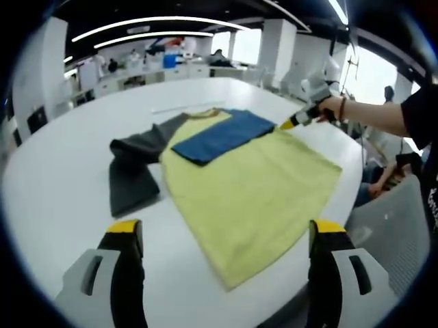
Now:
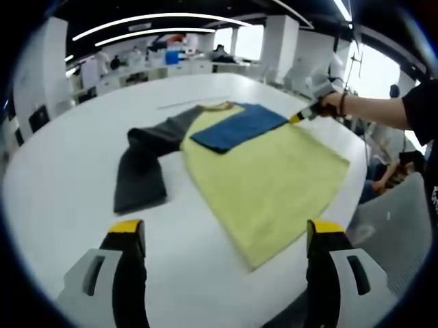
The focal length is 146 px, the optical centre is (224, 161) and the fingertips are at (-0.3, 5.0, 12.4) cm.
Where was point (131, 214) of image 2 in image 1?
[126, 217]
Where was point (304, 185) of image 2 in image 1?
[291, 195]
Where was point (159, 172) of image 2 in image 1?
[149, 176]
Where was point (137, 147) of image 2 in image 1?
[123, 157]
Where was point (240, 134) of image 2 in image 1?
[224, 144]
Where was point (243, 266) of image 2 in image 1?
[221, 286]
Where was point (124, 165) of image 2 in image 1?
[114, 174]
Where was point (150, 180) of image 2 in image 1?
[143, 183]
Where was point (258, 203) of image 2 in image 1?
[238, 218]
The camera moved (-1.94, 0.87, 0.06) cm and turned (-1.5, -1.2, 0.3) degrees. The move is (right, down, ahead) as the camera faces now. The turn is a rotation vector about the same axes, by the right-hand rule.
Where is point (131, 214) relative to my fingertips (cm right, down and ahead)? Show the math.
Match in image 1: (126, 217)
Lens distortion: too large to triangulate
Depth by eye: about 16.3 cm
Right of the camera: about -13.0 cm
Down from the camera: about 7.5 cm
From the fingertips = (right, down, depth) - fingertips = (-13.0, 7.5, 16.3) - (-0.3, 5.0, 12.4) = (-12.7, 2.5, 3.9) cm
If I closed now, would that point be between the fingertips? no
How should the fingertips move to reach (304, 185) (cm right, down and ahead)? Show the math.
Match in image 1: (291, 195)
Lens distortion: too large to triangulate
Depth by eye: about 23.1 cm
Right of the camera: about 14.3 cm
Down from the camera: about 4.4 cm
From the fingertips = (right, down, depth) - fingertips = (14.3, 4.4, 23.1) - (-0.3, 5.0, 12.4) = (14.6, -0.6, 10.7) cm
If I closed now, would that point be between the fingertips? no
